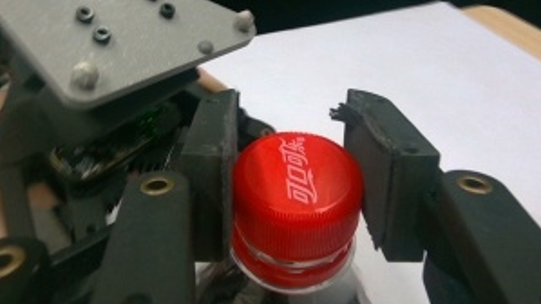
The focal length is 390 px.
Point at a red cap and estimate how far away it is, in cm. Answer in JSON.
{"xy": [297, 185], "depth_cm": 8.2}
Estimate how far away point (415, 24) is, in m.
0.537
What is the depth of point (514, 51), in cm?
47.3
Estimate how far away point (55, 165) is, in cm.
12.7
